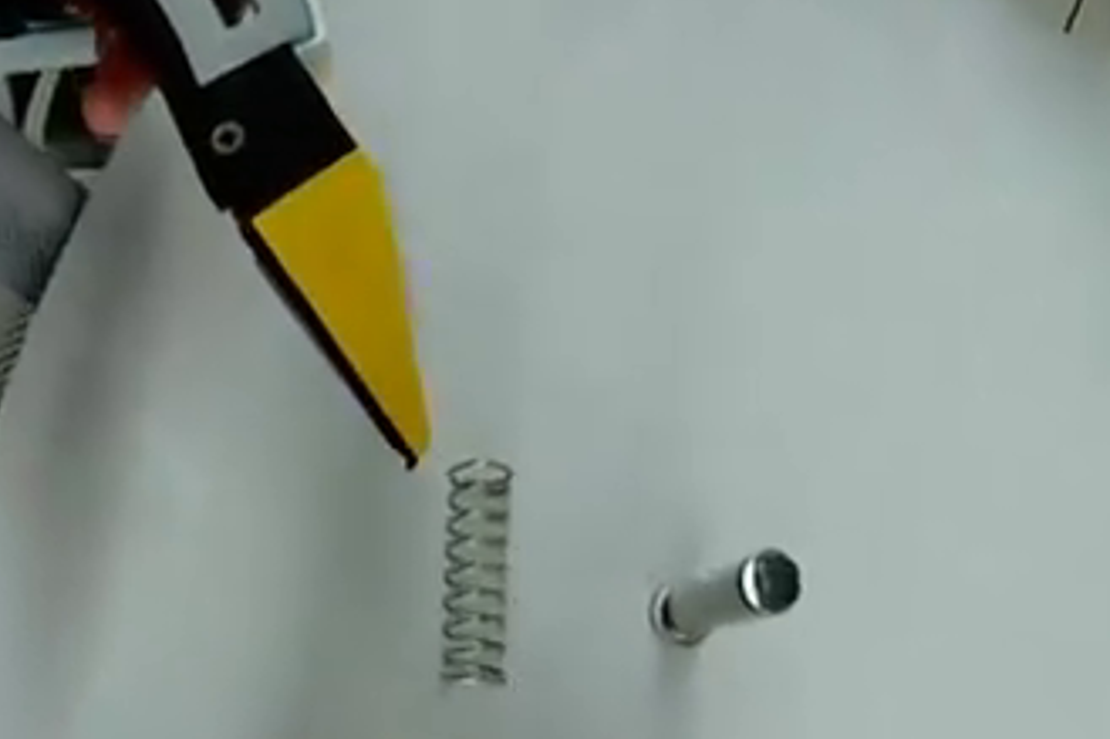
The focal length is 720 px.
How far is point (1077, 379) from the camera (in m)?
0.194
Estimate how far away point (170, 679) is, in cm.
16.2
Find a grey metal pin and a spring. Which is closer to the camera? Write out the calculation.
Grey metal pin: at (764, 585), depth ≈ 11.3 cm
Spring: at (477, 484), depth ≈ 17.9 cm
Compare the depths: 11.3 < 17.9
Closer to the camera: grey metal pin
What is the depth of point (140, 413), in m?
0.185
